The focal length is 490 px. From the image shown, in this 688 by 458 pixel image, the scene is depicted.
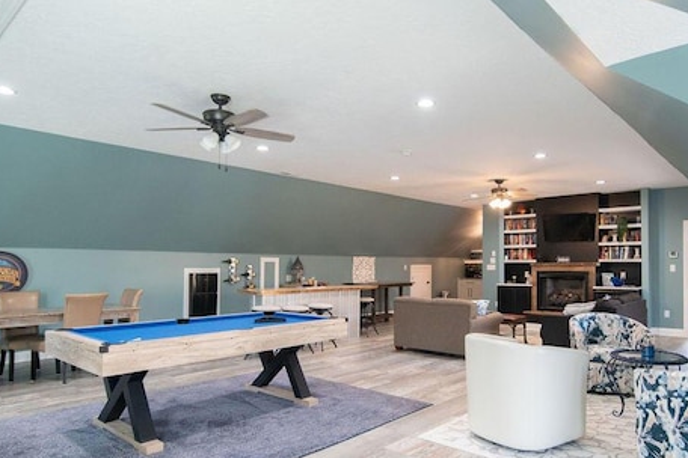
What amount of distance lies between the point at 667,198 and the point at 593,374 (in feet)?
17.9

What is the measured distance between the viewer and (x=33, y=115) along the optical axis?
5126mm

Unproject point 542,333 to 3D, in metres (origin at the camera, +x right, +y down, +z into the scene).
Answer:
(2.60, 1.37, 6.02)

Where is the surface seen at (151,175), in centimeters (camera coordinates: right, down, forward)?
(-252, -69, 687)

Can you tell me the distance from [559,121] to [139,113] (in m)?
3.99

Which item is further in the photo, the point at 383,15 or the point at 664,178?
the point at 664,178

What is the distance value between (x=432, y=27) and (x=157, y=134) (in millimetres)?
3792

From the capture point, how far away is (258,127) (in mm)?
5244

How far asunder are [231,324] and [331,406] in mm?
1147

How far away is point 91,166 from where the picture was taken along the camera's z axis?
6.36m

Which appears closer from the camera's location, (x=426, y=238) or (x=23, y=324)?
(x=23, y=324)

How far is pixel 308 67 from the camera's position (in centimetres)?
359

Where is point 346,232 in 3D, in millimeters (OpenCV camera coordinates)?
(78, 90, 9887)

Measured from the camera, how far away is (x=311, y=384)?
5.14 meters

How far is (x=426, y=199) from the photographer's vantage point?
33.2ft

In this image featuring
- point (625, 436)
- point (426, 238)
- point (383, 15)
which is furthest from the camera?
point (426, 238)

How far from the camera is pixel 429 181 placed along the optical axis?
7.92 meters

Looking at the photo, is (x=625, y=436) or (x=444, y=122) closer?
(x=625, y=436)

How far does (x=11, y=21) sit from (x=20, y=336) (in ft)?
13.3

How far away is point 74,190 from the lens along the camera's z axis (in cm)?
657

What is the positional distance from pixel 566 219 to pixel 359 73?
23.3ft

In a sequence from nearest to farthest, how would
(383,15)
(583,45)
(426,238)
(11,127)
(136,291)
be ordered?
(583,45) → (383,15) → (11,127) → (136,291) → (426,238)

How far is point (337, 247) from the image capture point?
1020 cm
